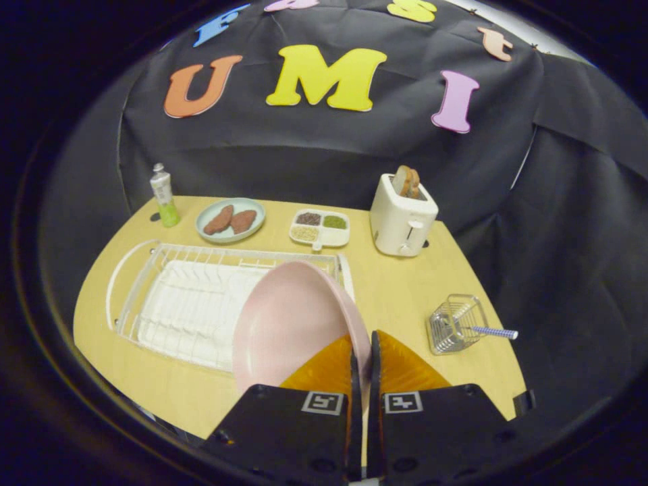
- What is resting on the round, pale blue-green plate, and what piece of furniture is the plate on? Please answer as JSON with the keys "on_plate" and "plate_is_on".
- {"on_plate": "reddish-brown pieces resembling meat", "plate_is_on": "table"}
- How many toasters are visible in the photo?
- One toaster
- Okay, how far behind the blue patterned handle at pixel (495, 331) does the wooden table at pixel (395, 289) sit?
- 0.234 meters
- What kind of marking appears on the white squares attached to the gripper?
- Black-and-white square fiducial markers
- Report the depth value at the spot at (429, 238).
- 0.641 meters
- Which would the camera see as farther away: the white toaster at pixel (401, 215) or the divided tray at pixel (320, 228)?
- the divided tray
